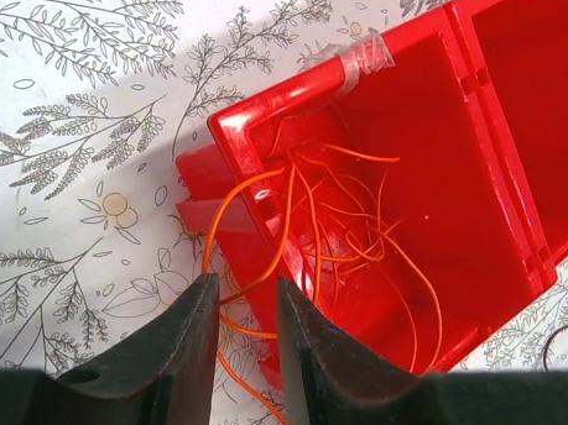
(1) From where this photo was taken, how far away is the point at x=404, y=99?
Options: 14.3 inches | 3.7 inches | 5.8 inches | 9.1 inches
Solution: 9.1 inches
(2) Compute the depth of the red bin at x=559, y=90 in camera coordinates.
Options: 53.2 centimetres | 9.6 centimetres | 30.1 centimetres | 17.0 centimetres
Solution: 30.1 centimetres
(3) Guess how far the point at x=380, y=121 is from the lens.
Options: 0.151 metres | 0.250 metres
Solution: 0.250 metres
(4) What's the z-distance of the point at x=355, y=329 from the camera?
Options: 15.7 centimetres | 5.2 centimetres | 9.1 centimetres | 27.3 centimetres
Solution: 27.3 centimetres
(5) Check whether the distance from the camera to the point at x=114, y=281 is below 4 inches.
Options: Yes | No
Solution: No
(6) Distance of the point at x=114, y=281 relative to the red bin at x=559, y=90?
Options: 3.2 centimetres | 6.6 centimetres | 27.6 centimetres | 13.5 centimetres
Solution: 27.6 centimetres
